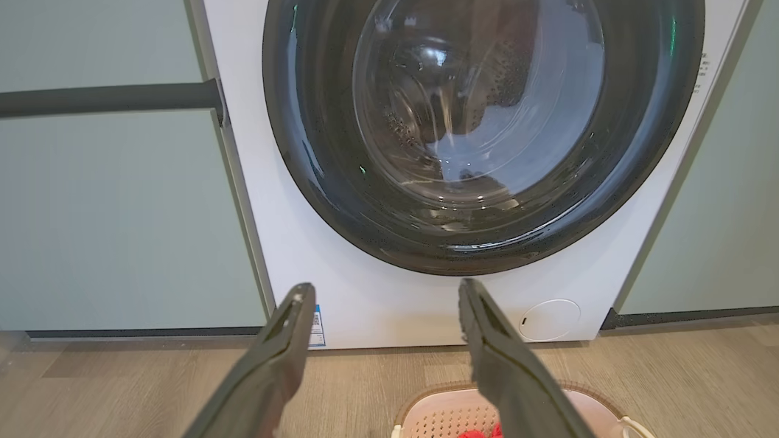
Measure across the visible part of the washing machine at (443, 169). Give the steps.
True size ≈ 59.8 cm
Edge pixels: (240, 169), (676, 169)
Apparent size = 676 - 240 = 436 px
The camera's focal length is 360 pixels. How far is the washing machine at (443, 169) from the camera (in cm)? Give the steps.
Distance = focal length × true size / apparent size = 360 × 59.8 / 436 = 49.4 cm
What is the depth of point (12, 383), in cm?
65.9
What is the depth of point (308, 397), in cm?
63.9
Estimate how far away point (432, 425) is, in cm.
50.5
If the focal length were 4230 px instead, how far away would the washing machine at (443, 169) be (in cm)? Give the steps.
Distance = focal length × true size / apparent size = 4230 × 59.8 / 436 = 580.2 cm
